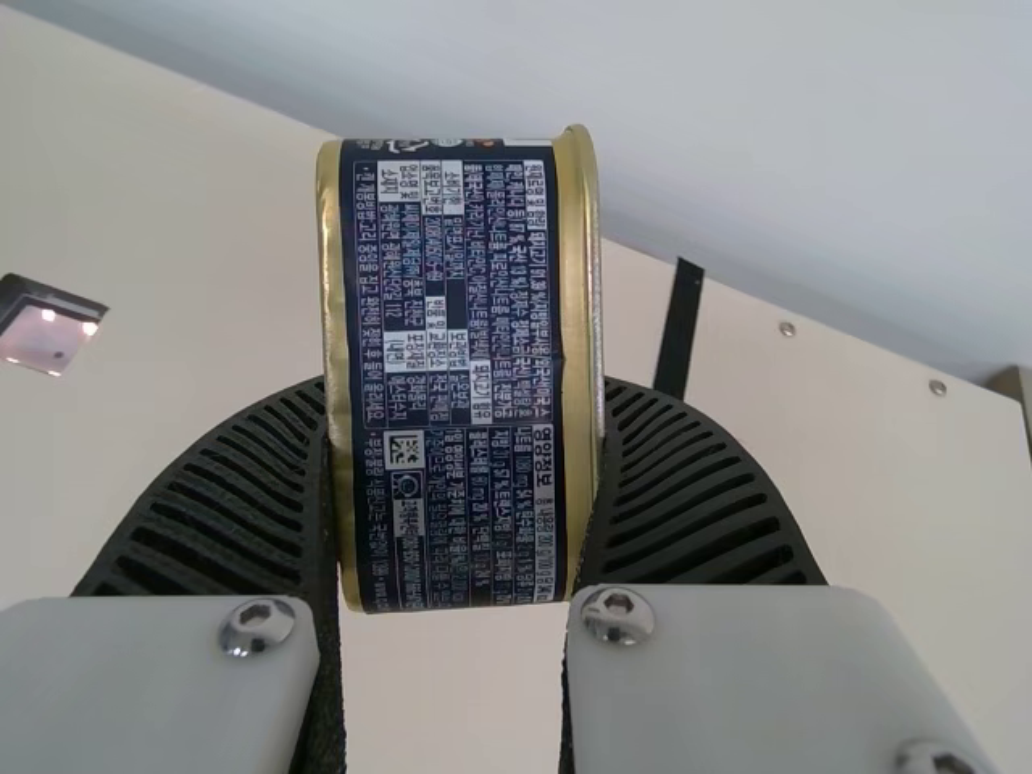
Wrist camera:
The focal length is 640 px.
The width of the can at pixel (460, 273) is 44 mm.
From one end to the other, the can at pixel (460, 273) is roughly 76 mm.
